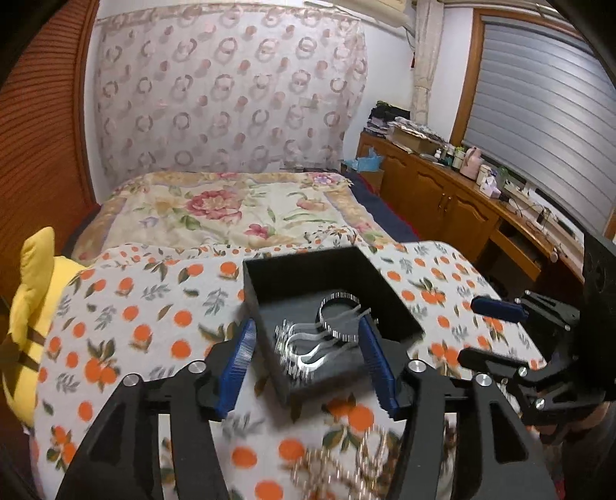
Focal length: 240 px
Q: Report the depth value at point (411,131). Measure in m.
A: approx. 1.430 metres
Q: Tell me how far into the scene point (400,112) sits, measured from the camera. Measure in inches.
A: approx. 66.7 inches
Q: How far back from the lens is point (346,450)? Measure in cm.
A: approx. 14.5 centimetres
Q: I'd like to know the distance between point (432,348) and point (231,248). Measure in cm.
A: approx. 63.1 centimetres
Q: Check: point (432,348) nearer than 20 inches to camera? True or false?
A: true
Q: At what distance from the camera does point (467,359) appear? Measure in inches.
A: approx. 4.8 inches
